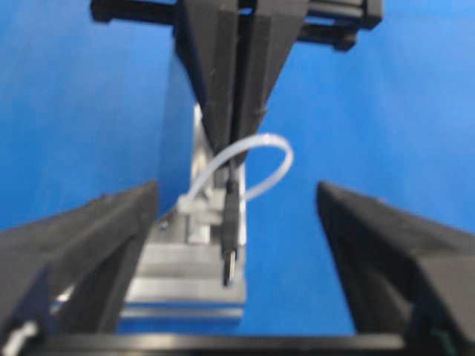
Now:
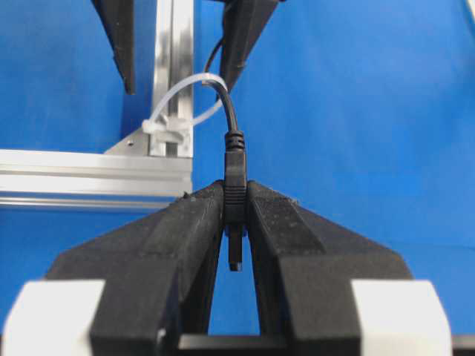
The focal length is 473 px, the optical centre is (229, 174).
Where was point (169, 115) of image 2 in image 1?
[214, 189]
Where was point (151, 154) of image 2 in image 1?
[190, 241]
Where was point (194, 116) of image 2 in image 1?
[247, 188]
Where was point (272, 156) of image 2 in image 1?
hidden
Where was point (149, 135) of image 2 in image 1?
[187, 215]
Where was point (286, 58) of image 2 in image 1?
[356, 110]
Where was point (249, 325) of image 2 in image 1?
out of view
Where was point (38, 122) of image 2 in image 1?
[52, 201]
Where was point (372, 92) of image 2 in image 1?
[471, 147]
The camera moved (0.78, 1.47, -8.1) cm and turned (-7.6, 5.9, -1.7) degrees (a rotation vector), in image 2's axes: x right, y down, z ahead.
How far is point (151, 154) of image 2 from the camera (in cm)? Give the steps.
In image 1: (190, 241)
Lens distortion: small
Without the rotation = (190, 241) rotated by (7.6, -5.9, 1.7) degrees = (140, 176)
Parallax in y = 176 − 154 = 22 px
Pixels from centre = 176 − 174 = 2 px
Depth = (focal length × move down − pixels from centre × move ahead) ÷ parallax = (473 × 1.47 − 2 × (-8.1)) ÷ 22 = (695.31 − (-16.2)) ÷ 22 = 711.51 ÷ 22 = 32.3 cm
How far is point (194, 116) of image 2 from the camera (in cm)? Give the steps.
In image 1: (247, 188)
Lens distortion: small
Without the rotation = (247, 188) rotated by (7.6, -5.9, 1.7) degrees = (199, 125)
Parallax in y = 125 − 116 = 9 px, too small to triangulate
Depth ≈ 37.1 cm
